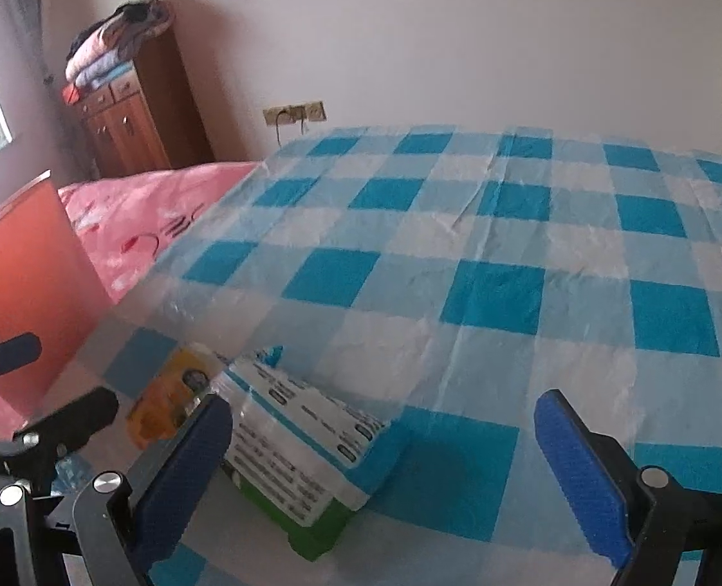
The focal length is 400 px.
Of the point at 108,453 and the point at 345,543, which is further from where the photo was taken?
the point at 108,453

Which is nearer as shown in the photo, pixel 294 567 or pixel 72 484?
pixel 294 567

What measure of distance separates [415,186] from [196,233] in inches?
8.67

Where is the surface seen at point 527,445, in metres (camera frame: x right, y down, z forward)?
(0.074, 0.069, 0.157)

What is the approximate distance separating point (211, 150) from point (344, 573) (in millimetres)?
2306

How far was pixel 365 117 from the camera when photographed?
60.77 inches

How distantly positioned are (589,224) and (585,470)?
9.18 inches

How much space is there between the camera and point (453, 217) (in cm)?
29.5

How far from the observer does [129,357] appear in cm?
26.2

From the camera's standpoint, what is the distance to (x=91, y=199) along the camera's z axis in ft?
3.217

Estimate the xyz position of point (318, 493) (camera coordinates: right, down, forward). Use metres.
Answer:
(-0.018, 0.081, 0.145)

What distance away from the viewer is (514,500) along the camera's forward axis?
140 mm

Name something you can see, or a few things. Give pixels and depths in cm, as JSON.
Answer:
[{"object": "tissue pack", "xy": [300, 442], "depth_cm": 15.6}]

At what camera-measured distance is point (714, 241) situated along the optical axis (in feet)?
0.682

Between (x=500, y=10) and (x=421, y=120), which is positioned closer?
(x=500, y=10)

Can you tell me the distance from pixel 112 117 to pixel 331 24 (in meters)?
1.395

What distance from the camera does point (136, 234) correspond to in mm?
680

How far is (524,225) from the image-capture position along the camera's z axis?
270mm
